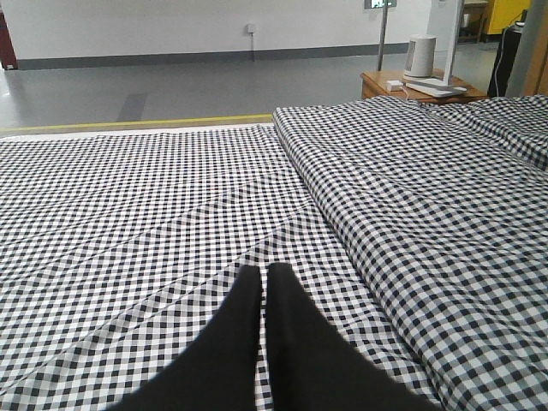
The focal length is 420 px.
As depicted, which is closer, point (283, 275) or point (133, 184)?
point (283, 275)

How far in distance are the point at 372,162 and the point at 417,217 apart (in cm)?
26.2

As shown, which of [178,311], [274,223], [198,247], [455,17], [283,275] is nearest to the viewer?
[283,275]

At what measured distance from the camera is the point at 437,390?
1.822 ft

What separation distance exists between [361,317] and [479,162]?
52.8 centimetres

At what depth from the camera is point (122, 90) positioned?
3771 millimetres

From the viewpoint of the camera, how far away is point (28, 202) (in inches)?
41.78

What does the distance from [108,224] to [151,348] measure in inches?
15.48

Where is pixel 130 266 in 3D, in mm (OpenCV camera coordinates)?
(-259, 151, 826)

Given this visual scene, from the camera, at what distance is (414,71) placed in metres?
1.95

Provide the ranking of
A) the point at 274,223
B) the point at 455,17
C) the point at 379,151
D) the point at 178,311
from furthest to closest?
1. the point at 455,17
2. the point at 379,151
3. the point at 274,223
4. the point at 178,311

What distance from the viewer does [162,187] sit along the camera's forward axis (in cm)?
111.0

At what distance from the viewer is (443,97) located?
1732 millimetres

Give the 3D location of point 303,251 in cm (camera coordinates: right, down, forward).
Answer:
(7.9, 12.7, 86.0)

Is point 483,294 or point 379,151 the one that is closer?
point 483,294

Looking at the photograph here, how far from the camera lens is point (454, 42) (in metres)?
1.76

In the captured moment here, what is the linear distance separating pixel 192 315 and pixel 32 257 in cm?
38.3

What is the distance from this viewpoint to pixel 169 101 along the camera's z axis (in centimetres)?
347.1

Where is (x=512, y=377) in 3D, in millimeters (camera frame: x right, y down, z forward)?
(290, 221, 502)

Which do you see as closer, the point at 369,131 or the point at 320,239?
the point at 320,239

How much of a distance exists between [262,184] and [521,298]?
0.65 m

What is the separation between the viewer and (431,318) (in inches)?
23.64

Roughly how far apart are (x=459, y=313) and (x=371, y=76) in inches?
65.22
